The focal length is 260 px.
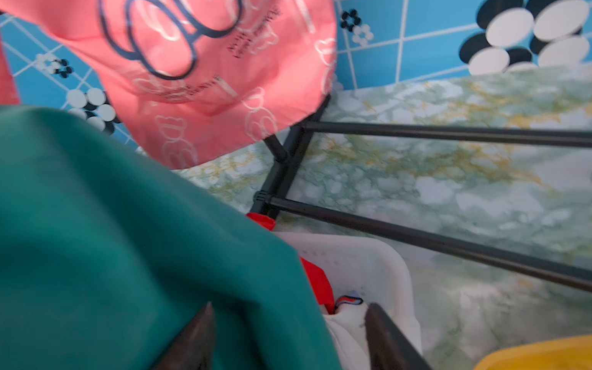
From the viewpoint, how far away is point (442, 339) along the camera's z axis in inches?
11.27

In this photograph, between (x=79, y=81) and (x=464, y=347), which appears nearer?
(x=464, y=347)

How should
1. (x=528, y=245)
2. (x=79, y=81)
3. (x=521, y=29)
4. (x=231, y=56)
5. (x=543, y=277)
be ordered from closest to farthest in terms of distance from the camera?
(x=231, y=56) → (x=543, y=277) → (x=528, y=245) → (x=521, y=29) → (x=79, y=81)

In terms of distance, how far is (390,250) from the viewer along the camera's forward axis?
25.2 centimetres

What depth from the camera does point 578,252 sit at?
0.945 feet

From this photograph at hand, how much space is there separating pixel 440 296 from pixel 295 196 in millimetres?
240

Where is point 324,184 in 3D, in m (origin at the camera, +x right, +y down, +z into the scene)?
(0.049, -0.002, 0.442)

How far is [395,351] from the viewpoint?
7.5cm

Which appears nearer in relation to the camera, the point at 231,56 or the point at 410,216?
the point at 231,56

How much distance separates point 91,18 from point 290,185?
339 millimetres

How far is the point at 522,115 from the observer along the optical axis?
391 millimetres

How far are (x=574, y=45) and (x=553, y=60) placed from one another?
27 millimetres

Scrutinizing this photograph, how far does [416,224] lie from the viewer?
358 millimetres

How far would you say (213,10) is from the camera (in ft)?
0.68

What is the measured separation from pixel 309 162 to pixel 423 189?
0.19 m

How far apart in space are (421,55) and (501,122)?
0.555 feet

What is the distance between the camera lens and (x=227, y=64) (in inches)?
9.72

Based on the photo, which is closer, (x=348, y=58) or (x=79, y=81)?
(x=348, y=58)

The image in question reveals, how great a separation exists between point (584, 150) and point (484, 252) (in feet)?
0.64

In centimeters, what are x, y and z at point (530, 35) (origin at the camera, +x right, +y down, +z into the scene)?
(35.5, -21.3, 39.8)

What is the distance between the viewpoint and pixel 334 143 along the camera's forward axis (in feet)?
1.59

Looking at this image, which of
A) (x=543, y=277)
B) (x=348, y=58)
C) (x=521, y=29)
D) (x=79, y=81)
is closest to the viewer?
(x=543, y=277)

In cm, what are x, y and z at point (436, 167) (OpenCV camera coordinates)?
(20.7, -2.5, 39.1)
